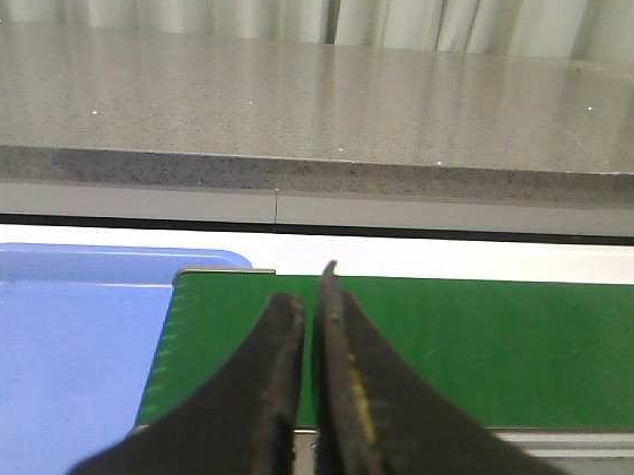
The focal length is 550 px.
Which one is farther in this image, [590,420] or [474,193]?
[474,193]

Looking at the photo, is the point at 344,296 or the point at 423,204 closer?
the point at 344,296

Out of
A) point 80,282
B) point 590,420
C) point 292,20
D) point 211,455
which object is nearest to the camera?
point 211,455

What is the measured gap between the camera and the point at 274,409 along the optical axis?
7.4cm

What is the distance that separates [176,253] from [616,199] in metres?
0.485

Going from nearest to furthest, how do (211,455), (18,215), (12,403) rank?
(211,455) < (12,403) < (18,215)

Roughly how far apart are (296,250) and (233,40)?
2.174 feet

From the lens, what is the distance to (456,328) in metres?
0.405

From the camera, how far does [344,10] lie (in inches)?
42.86

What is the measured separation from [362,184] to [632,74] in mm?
795

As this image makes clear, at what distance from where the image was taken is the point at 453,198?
0.622 meters

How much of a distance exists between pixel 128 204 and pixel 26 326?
7.23 inches

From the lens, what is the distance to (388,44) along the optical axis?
1.139m

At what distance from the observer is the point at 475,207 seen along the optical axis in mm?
629

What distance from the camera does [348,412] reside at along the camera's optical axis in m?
0.077

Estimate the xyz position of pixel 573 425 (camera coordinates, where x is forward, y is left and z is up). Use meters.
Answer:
(0.336, -0.150, -0.110)

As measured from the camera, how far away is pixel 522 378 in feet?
1.199

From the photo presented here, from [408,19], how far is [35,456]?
1.008 meters

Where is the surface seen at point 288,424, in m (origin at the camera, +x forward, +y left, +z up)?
(0.081, 0.004, -0.026)

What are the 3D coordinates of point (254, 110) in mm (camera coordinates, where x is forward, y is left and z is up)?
(724, 82, 168)

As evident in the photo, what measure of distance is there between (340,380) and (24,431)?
377 millimetres

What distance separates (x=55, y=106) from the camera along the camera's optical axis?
67.8 centimetres

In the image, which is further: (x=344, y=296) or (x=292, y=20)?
(x=292, y=20)
